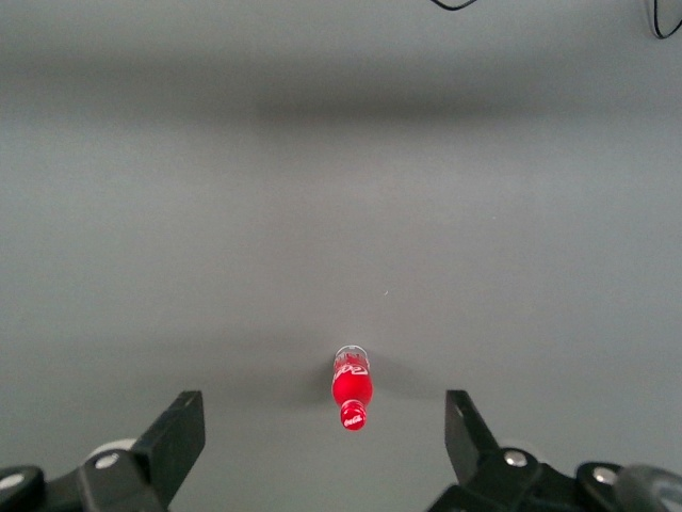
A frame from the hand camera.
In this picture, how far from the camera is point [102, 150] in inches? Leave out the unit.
24.0
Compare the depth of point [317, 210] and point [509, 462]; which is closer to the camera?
point [509, 462]
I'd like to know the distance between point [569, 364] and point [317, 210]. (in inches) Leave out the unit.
17.6
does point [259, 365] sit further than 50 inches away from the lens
Nope.
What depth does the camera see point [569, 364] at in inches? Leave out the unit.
25.5
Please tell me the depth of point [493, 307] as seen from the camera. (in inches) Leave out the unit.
25.0
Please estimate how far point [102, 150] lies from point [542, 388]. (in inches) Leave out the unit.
29.2
